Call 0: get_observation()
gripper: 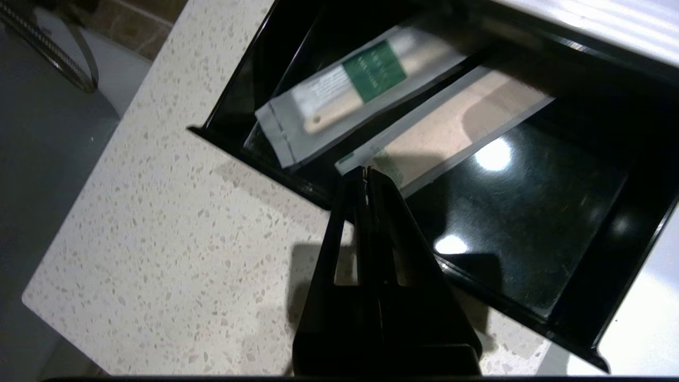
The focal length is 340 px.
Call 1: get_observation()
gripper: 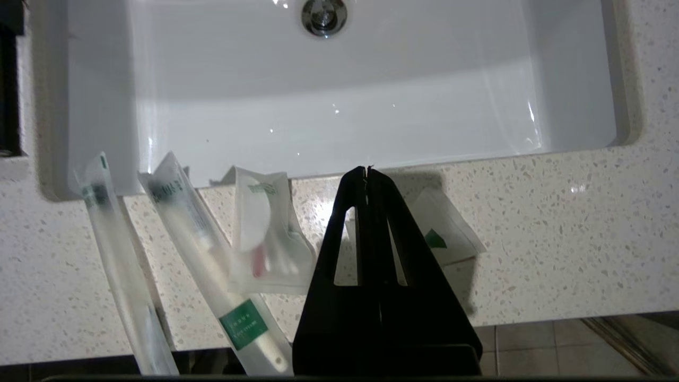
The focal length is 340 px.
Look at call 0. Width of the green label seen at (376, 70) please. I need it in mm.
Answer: 28 millimeters
